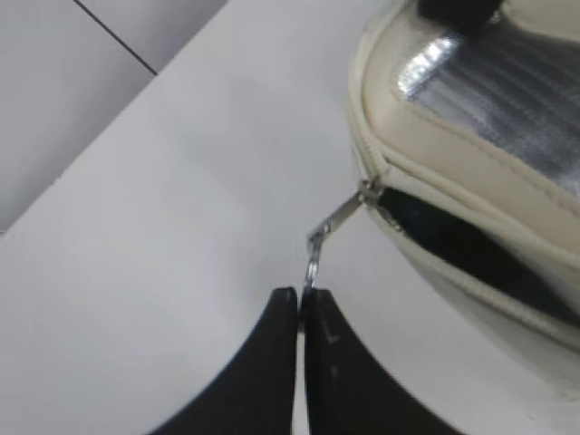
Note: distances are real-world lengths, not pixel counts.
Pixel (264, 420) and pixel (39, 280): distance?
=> 37.2 cm
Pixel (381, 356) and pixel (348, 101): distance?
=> 16.9 cm
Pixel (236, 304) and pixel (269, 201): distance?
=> 7.3 cm
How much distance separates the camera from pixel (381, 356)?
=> 24.9 cm
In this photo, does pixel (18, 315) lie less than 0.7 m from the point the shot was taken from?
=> yes
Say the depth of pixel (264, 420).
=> 6.4 cm
